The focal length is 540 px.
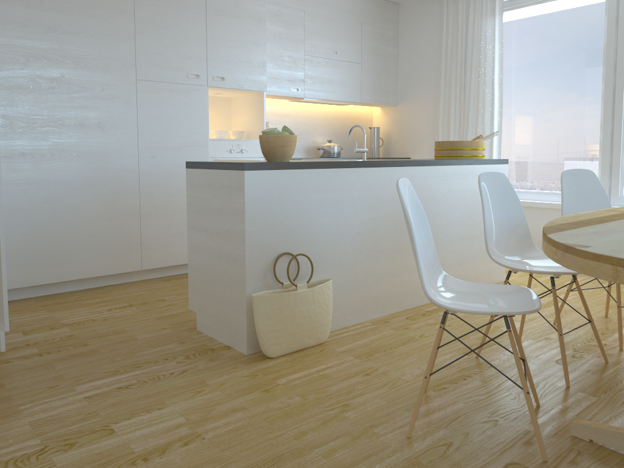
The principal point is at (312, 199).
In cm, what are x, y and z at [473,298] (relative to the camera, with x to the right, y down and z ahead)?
(61, 37, 203)

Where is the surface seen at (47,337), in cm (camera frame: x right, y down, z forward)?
(-144, 75, 293)

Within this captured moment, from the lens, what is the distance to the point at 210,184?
9.33 ft

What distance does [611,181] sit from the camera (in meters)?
4.65

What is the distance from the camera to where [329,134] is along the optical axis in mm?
6132

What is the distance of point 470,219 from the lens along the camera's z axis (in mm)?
3854

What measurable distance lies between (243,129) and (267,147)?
7.68 feet

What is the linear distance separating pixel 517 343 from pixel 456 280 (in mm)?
322

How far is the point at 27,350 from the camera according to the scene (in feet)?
8.96

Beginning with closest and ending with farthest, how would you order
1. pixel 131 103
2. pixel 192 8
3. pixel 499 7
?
pixel 131 103
pixel 192 8
pixel 499 7

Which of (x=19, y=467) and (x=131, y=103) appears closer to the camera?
(x=19, y=467)

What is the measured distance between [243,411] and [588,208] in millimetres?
2328

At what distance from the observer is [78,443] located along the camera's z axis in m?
1.85

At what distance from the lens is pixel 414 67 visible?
604 centimetres

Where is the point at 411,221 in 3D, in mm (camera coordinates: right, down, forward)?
(345, 75, 1867)

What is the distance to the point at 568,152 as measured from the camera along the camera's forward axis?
16.1 ft

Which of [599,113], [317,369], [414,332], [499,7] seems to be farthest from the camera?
[499,7]

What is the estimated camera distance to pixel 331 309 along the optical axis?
9.34ft

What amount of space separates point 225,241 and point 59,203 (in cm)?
165

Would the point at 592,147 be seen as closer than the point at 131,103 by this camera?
No

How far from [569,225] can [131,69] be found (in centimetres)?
325

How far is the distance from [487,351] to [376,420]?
94 centimetres

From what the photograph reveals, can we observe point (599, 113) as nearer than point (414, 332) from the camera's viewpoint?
No
